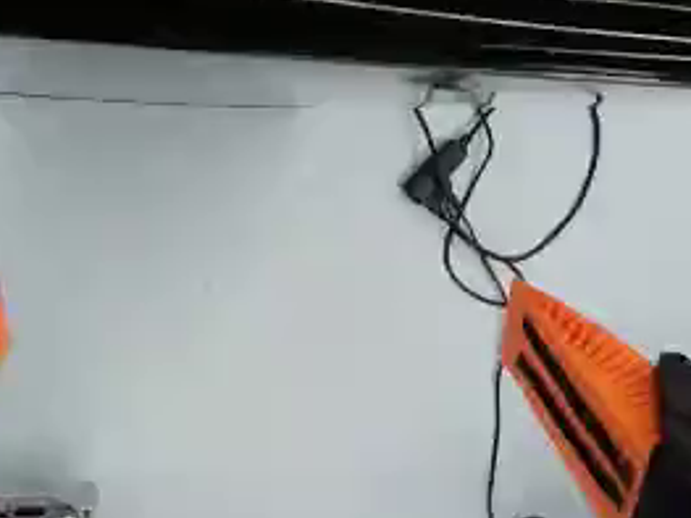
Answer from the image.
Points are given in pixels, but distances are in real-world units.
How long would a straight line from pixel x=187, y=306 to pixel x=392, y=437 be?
43.2 cm

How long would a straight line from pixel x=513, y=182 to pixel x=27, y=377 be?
83.2 cm

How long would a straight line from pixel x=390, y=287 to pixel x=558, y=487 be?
54.4 cm

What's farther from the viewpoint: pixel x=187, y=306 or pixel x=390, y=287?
pixel x=390, y=287

